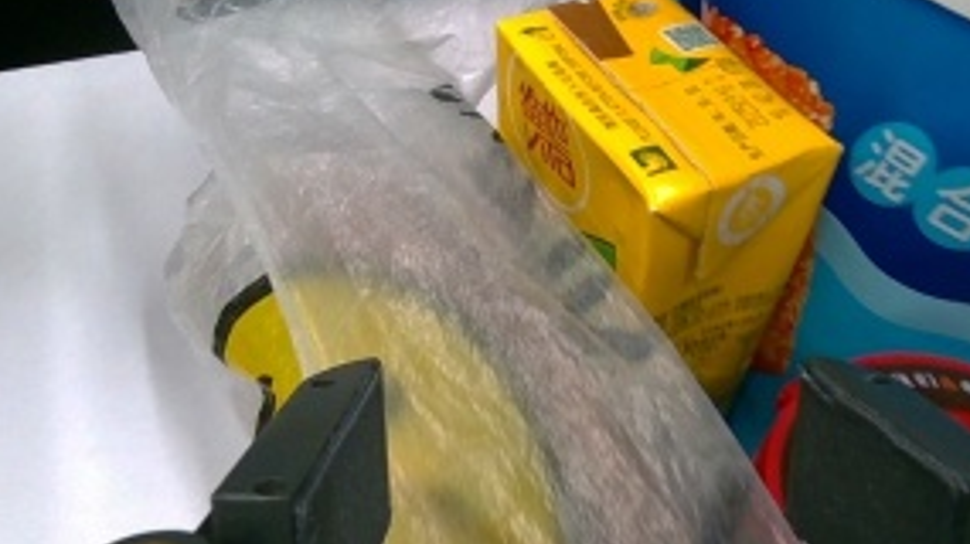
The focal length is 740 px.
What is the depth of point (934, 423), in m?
0.080
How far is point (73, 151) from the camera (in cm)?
28.7
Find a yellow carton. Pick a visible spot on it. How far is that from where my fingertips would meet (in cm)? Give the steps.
Where the fingertips would meet: pixel (585, 413), depth ≈ 11.2 cm
Yellow carton: pixel (675, 158), depth ≈ 12.3 cm
Forward = object depth - fingertip depth = 12.3 - 11.2 = 1.1 cm
Right of the fingertips ≈ 1.6 cm
Down from the fingertips ≈ -4.2 cm
Straight-line distance = √(forward² + right² + down²) = √(1.1² + 1.6² + (-4.2)²) = 4.6 cm
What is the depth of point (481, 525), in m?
0.130
